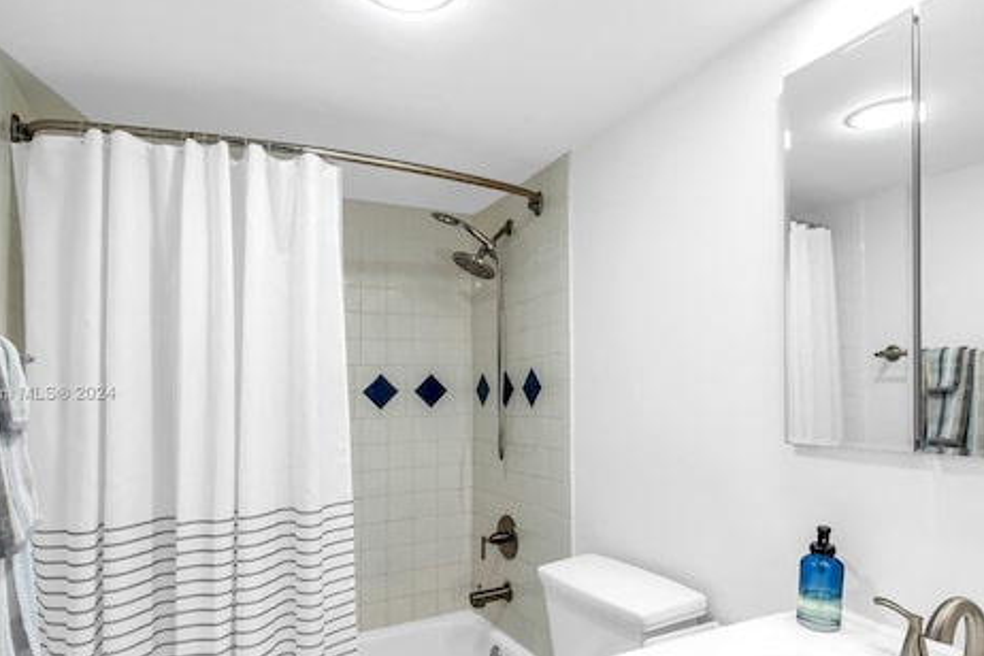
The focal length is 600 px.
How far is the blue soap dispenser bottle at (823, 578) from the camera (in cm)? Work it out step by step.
Endpoints: (824, 524), (819, 631)
Actual size ≈ 21.0 cm
Size in the image = √((824 - 819)² + (631 - 524)²) = 107 px
Depth = focal length · actual size / size in the image = 600 · 21.0 / 107 = 117.8 cm
